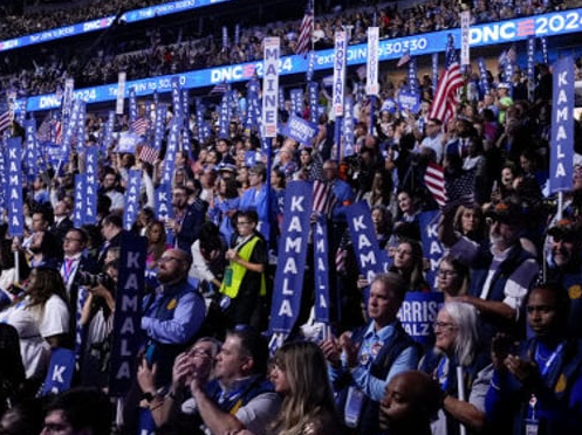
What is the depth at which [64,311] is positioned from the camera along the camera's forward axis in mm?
6162

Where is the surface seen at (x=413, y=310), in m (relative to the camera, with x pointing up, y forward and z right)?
(-0.53, 4.97, 0.70)

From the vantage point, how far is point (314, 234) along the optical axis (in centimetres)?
680

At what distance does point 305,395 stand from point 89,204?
670 centimetres

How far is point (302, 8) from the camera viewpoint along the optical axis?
3415 cm

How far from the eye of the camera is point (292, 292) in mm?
5655

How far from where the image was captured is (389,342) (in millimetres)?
4504

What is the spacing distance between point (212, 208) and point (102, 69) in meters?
28.6

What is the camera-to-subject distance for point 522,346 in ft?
13.8

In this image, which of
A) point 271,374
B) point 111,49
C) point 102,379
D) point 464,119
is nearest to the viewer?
point 271,374

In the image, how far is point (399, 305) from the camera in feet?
15.5

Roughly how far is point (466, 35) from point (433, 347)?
11879mm

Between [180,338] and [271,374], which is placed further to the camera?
[180,338]

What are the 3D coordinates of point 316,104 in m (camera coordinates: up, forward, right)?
(2.34, 17.85, 0.53)

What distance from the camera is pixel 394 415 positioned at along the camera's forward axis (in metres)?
3.16

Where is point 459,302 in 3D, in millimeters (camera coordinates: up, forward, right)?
(-425, 4365, 846)

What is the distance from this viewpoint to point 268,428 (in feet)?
12.0

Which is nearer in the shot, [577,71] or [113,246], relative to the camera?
[113,246]

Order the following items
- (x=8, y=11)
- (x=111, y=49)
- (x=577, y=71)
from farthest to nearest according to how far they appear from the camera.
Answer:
(x=8, y=11) → (x=111, y=49) → (x=577, y=71)

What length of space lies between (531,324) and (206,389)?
1.60 metres

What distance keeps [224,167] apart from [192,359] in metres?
7.46

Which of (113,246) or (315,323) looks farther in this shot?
(113,246)

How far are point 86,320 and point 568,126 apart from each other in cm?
387
